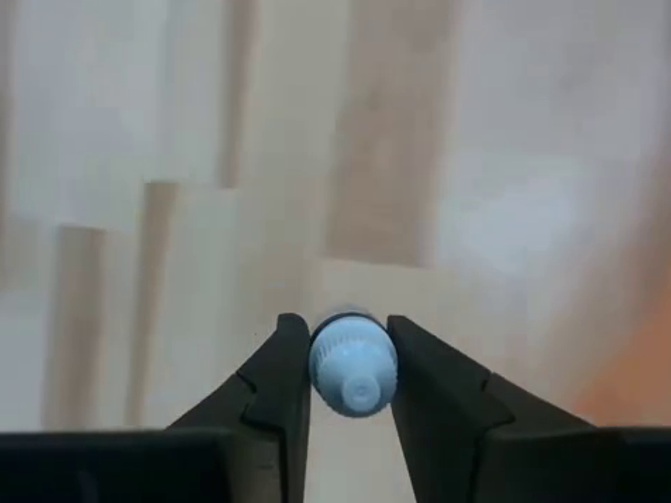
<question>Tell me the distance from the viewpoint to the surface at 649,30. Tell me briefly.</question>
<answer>7.8 inches from the camera.</answer>
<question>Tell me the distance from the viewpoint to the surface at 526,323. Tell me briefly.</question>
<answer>7.9 inches from the camera.</answer>
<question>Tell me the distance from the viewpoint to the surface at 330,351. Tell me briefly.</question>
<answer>3.5 inches from the camera.</answer>
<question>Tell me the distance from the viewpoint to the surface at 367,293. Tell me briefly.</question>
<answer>8.1 inches from the camera.</answer>
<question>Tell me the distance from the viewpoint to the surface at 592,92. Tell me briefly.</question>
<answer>7.8 inches from the camera.</answer>
